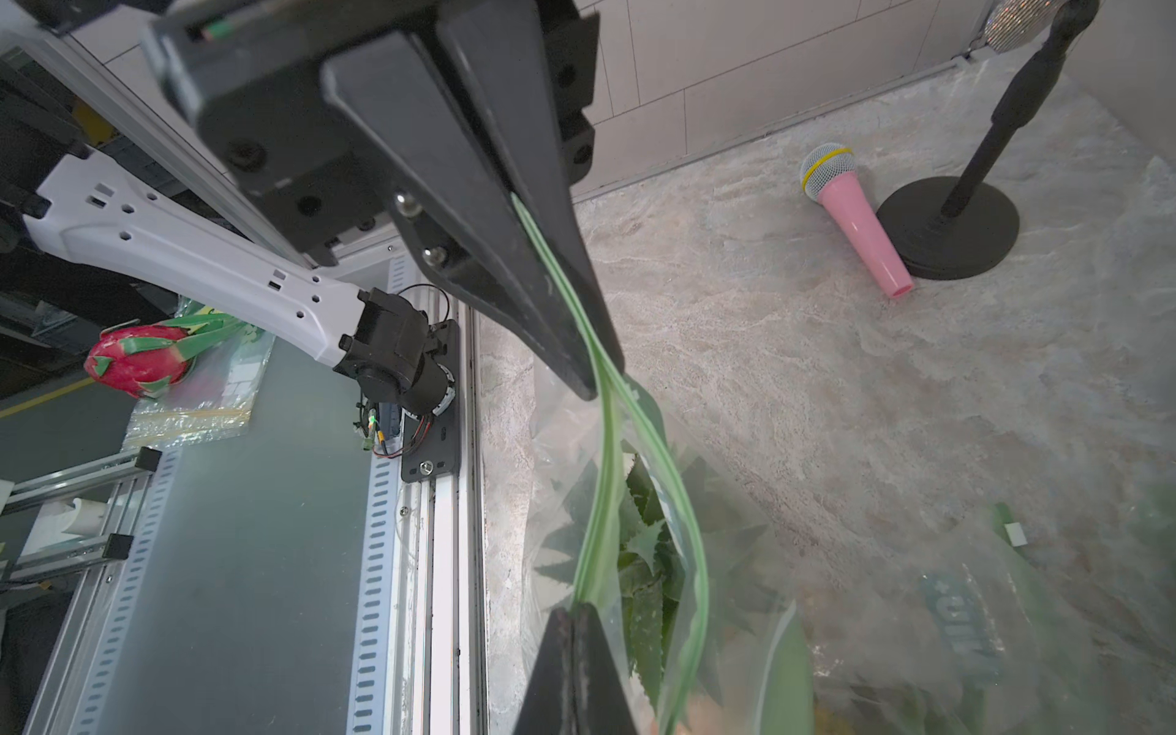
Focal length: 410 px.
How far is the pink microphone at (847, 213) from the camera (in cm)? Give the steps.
Actual span ≈ 16.5 cm
Edge pixels: (817, 148), (885, 293)
Apparent span = √((885 − 817)² + (293 − 148)²) = 160 px
Distance = focal length × actual span / apparent span = 410 × 16.5 / 160 = 42.3 cm
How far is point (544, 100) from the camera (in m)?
0.096
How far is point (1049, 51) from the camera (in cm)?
28.6
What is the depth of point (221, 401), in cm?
64.5
